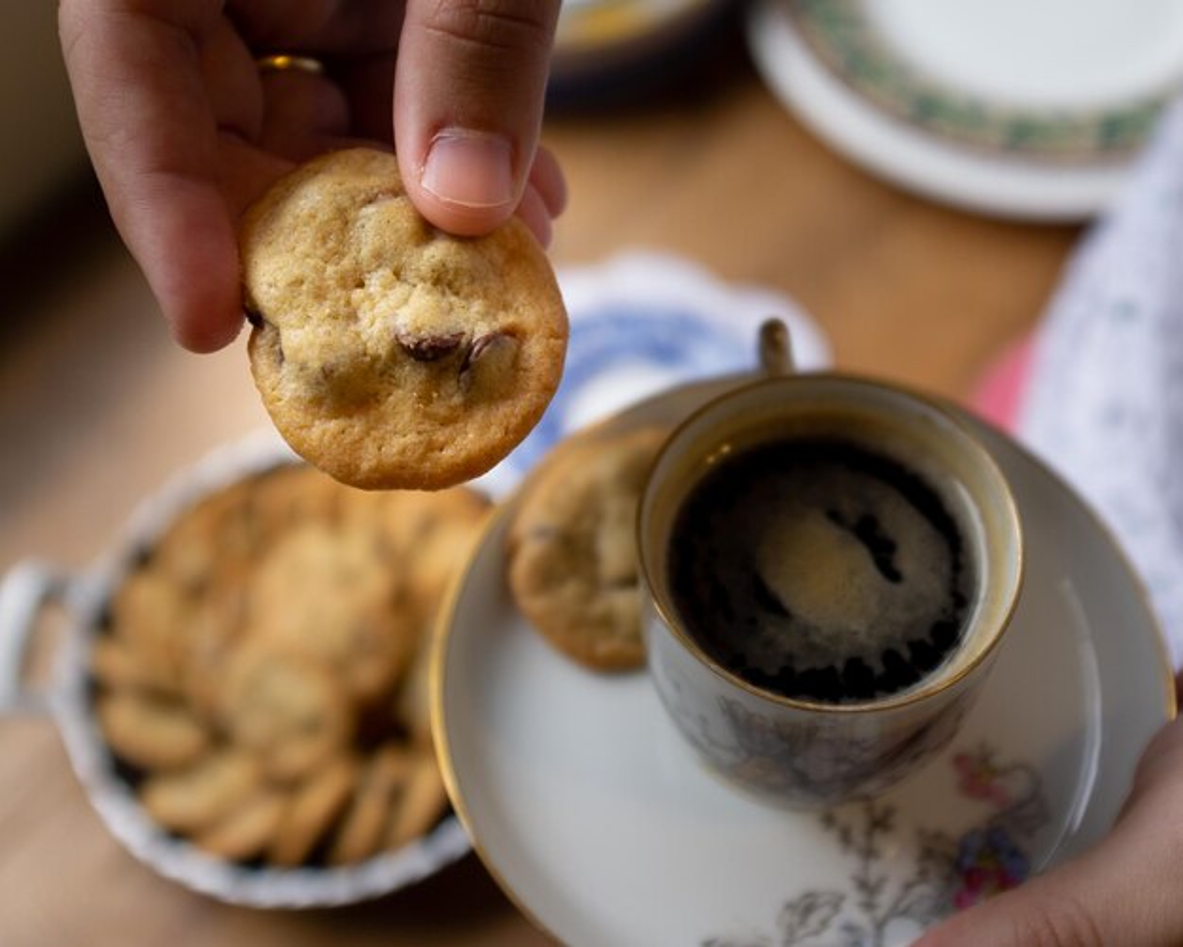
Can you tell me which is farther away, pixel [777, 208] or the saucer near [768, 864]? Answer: pixel [777, 208]
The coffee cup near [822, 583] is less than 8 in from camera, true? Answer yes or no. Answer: no
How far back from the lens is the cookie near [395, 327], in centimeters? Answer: 28.1
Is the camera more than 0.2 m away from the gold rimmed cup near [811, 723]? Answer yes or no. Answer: yes
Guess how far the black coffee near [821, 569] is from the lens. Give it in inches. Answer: 12.5
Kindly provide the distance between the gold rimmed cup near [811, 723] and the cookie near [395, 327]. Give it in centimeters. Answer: 8.7
